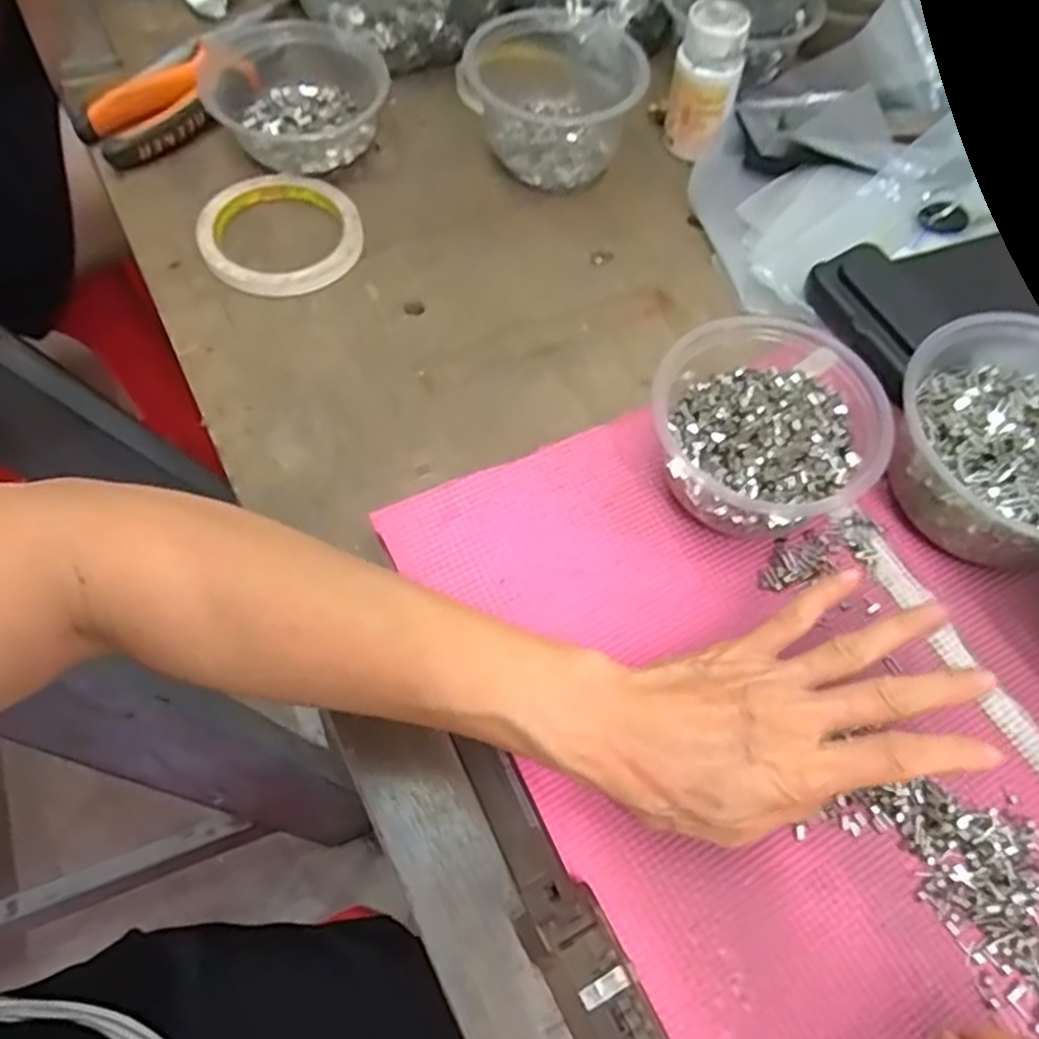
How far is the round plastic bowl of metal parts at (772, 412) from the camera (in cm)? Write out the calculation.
Edge pixels: (653, 425), (895, 425)
Physical size ≈ 12.6 cm
Size in pixels = 895 − 653 = 242 px
Focal length ≈ 750 px
Depth = focal length × physical size / size in pixels = 750 × 12.6 / 242 = 39.0 cm
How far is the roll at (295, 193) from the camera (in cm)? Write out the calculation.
Edge pixels: (195, 237), (364, 237)
Physical size ≈ 10.7 cm
Size in pixels = 364 − 195 = 169 px
Depth = focal length × physical size / size in pixels = 750 × 10.7 / 169 = 47.5 cm
